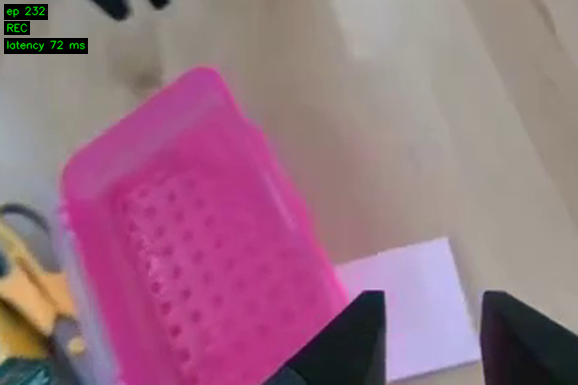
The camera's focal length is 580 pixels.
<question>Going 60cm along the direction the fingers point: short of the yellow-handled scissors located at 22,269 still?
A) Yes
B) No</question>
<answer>B</answer>
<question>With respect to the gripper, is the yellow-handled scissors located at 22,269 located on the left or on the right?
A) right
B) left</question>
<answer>B</answer>
